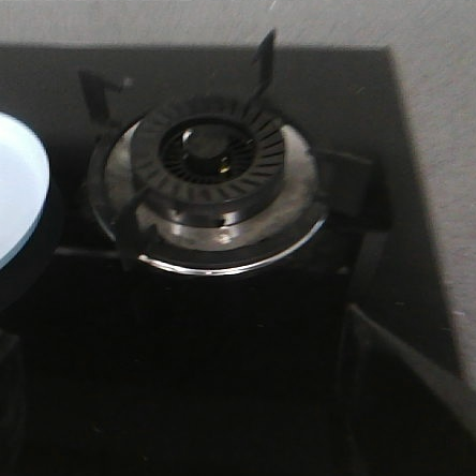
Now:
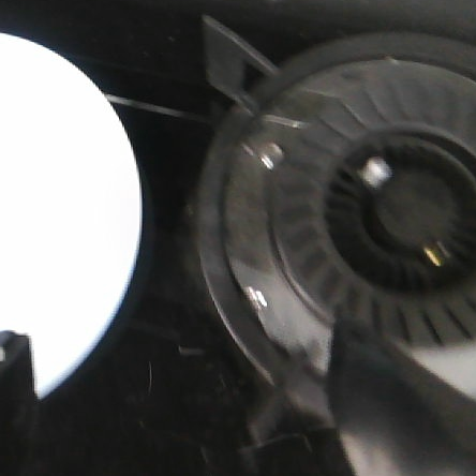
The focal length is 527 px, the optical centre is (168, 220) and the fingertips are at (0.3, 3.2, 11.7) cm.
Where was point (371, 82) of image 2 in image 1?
[177, 101]
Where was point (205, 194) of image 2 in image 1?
[92, 171]
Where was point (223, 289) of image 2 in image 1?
[106, 216]
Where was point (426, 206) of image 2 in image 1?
[213, 140]
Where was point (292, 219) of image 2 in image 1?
[139, 159]
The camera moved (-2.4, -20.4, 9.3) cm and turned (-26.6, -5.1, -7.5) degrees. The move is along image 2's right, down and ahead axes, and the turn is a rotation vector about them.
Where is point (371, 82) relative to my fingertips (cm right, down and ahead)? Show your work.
Match in image 1: (177, 101)
Lens distortion: small
With the camera's turn undone = (177, 101) rotated by (26.6, 5.1, 7.5) degrees = (272, -207)
Shift in y = -207 - 82 = -289 px
Pixels from centre = -207 - 220 = -427 px
Depth = (focal length * move down - pixels from centre * move ahead) / shift = (527 * (-20.4) - (-427) * 9.3) / (-289) = (-10750.8 - (-3971.1)) / (-289) = -6779.7 / (-289) = 23.5 cm
Right of the camera = (x - centre x) * depth / focal length = (371 - 168) * 23.5 / 527 = 9.1 cm
Down from the camera = (y - centre y) * depth / focal length = (82 - 220) * 23.5 / 527 = -6.2 cm
Offset = (right, down, depth) - fingertips = (9.1, -6.2, 23.5) - (0.3, 3.2, 11.7) = (8.8, -9.4, 11.8) cm
Between the fingers? no
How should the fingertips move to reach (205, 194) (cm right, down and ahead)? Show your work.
Match in image 1: (92, 171)
Lens distortion: small
With the camera's turn undone = (92, 171) rotated by (26.6, 5.1, 7.5) degrees = (157, -114)
Shift in y = -114 - 194 = -308 px
Pixels from centre = -114 - 220 = -334 px
Depth = (focal length * move down - pixels from centre * move ahead) / shift = (527 * (-20.4) - (-334) * 9.3) / (-308) = (-10750.8 - (-3106.2)) / (-308) = -7644.6 / (-308) = 24.8 cm
Right of the camera = (x - centre x) * depth / focal length = (205 - 168) * 24.8 / 527 = 1.7 cm
Down from the camera = (y - centre y) * depth / focal length = (194 - 220) * 24.8 / 527 = -1.2 cm
Offset = (right, down, depth) - fingertips = (1.7, -1.2, 24.8) - (0.3, 3.2, 11.7) = (1.4, -4.4, 13.1) cm
Between the fingers? no
